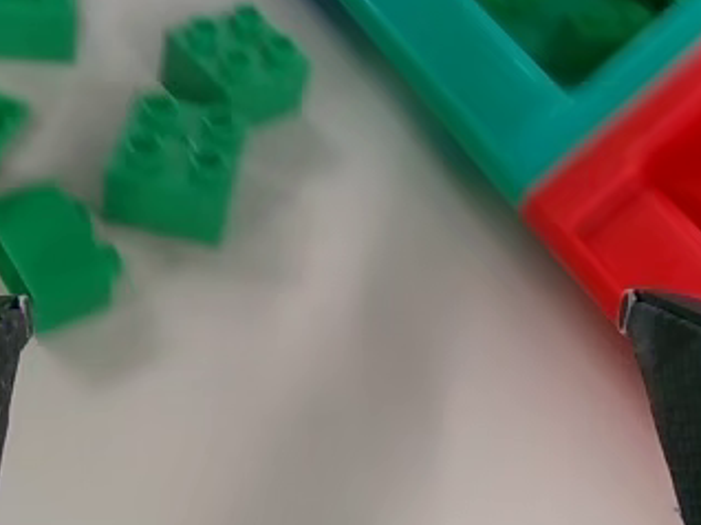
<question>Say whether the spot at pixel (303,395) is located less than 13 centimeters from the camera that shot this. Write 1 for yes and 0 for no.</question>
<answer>0</answer>
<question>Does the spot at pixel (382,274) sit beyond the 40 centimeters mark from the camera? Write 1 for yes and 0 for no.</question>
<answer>0</answer>
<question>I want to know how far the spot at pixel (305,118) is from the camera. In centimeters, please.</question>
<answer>25.9 centimeters.</answer>
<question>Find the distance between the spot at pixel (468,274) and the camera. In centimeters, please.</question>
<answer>23.3 centimeters.</answer>
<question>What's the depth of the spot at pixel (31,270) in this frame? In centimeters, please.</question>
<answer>18.5 centimeters.</answer>
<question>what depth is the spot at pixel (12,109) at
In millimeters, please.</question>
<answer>206 millimeters.</answer>
